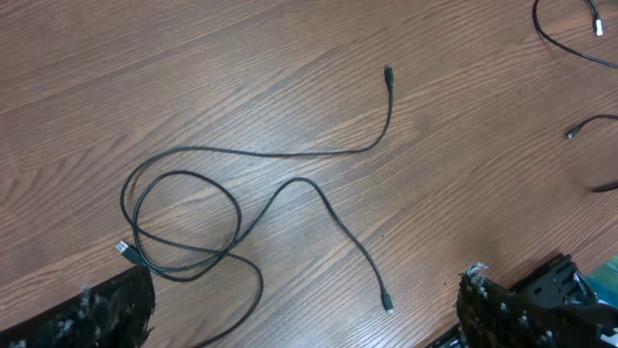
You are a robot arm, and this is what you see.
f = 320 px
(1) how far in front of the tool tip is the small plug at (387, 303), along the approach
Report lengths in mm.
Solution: 274
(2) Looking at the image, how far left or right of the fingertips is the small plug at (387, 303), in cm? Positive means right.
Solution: +12
